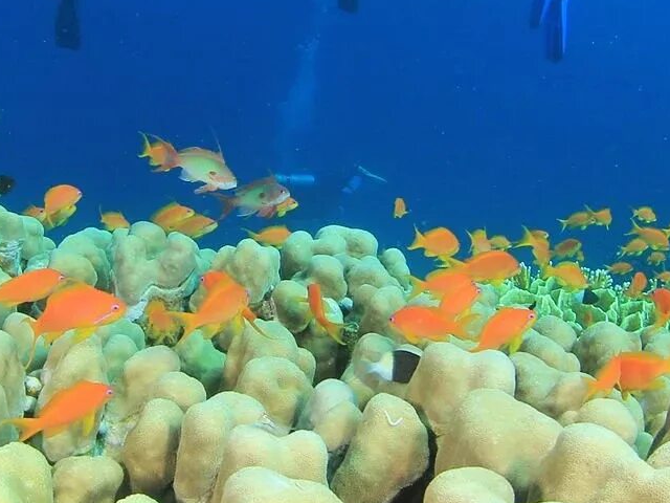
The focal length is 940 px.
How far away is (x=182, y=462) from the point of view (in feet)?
7.82

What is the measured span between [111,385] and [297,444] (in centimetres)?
105

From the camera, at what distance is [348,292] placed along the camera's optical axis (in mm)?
4032

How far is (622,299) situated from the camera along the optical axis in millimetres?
6427

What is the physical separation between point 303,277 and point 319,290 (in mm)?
507

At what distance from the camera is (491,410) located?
231 centimetres

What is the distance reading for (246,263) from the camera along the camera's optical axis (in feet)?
12.8

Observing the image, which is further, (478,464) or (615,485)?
(478,464)

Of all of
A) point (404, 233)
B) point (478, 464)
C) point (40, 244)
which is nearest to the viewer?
point (478, 464)

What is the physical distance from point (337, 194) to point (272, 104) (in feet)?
105

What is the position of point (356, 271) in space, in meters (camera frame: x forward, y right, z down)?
(4.14, 0.07, 0.08)

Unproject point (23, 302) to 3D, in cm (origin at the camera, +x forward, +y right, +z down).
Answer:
(365, -126, 21)

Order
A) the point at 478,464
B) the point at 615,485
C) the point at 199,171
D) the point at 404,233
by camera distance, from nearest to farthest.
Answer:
the point at 615,485 → the point at 478,464 → the point at 199,171 → the point at 404,233

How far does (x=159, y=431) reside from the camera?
2513mm

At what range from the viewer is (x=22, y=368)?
306 cm

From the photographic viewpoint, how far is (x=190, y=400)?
2.72 meters

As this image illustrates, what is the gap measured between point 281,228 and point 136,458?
111 inches

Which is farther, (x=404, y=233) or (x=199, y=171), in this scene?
(x=404, y=233)

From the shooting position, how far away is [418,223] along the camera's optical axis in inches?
1612

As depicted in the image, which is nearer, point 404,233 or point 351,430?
point 351,430

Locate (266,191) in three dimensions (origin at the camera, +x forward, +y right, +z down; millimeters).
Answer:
(6502, -499, -422)

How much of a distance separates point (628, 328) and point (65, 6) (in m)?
12.2

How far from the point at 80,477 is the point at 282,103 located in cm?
7550
